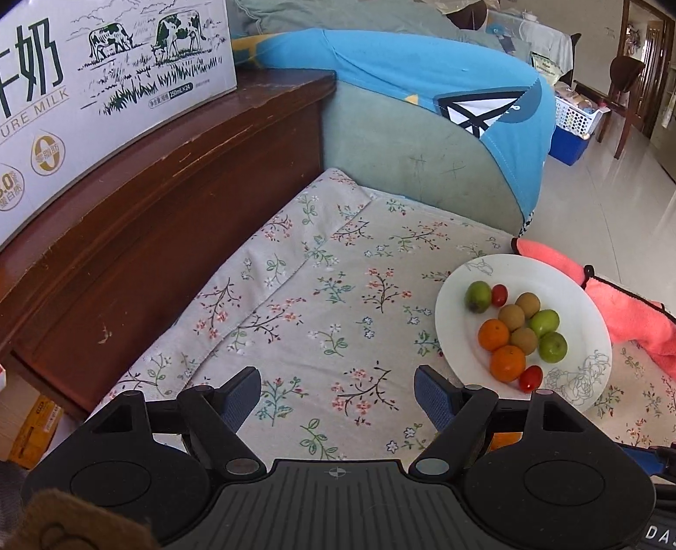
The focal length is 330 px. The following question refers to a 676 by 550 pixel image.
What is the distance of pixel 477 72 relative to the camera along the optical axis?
306 millimetres

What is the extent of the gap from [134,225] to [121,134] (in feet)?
0.29

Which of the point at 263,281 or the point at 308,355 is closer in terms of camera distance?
the point at 308,355

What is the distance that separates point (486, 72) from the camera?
301 mm

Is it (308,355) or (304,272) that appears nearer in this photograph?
(308,355)

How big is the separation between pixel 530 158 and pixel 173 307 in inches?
17.39

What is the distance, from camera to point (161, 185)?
209 millimetres

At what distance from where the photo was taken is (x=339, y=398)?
25.5 cm

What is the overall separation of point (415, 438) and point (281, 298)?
0.633 feet

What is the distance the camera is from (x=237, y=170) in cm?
30.6

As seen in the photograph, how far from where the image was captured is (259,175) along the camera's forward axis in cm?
34.2

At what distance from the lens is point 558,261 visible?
1.122ft

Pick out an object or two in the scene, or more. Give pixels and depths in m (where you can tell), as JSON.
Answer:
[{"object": "milk carton box", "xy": [77, 81]}, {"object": "blue cushion", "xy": [425, 102], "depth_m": 0.359}, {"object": "dark wooden cabinet", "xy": [143, 211], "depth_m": 0.202}]

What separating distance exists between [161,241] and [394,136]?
32.5 centimetres

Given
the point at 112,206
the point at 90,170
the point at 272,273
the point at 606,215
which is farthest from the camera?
the point at 606,215

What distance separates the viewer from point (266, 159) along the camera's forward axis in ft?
1.13

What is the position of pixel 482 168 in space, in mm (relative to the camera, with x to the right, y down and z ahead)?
(190, -142, 384)

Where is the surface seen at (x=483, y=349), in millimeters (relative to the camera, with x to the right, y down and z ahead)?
(138, 69, 280)
